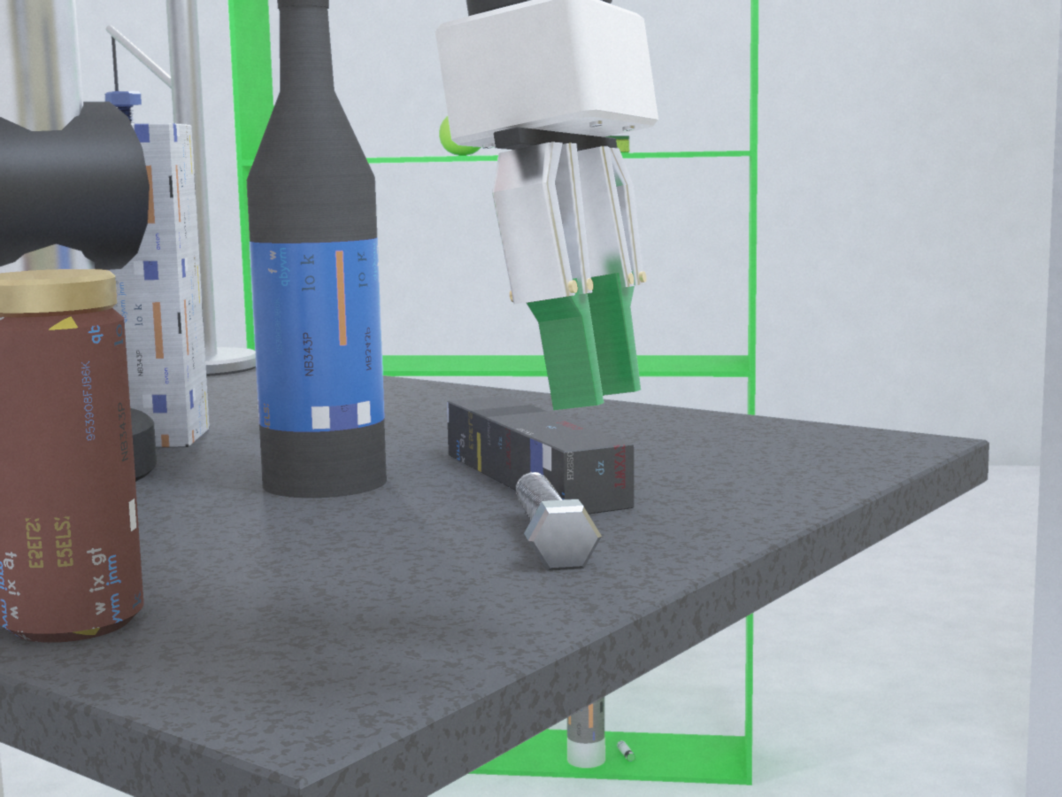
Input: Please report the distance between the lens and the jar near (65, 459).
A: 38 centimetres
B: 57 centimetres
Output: B
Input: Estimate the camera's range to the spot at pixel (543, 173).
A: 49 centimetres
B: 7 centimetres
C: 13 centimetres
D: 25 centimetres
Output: A
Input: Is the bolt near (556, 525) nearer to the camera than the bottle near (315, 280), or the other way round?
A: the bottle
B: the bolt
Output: B
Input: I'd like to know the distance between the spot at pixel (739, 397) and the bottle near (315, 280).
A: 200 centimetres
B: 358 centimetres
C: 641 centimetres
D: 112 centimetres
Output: B
